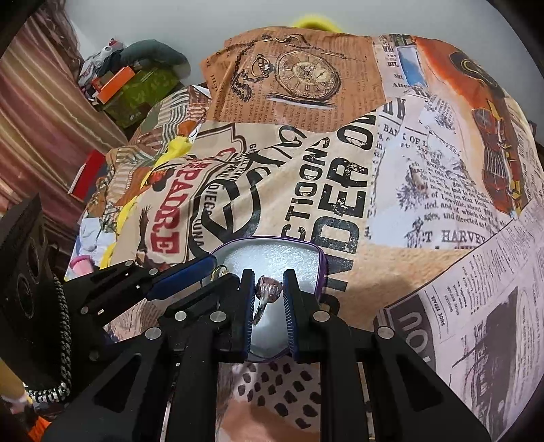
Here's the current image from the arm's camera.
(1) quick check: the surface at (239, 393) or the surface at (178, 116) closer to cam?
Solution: The surface at (239, 393)
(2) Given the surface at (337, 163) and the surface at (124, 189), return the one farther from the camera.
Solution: The surface at (124, 189)
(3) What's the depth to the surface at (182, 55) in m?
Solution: Approx. 1.009 m
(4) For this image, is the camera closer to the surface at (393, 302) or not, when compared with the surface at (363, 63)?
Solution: Yes
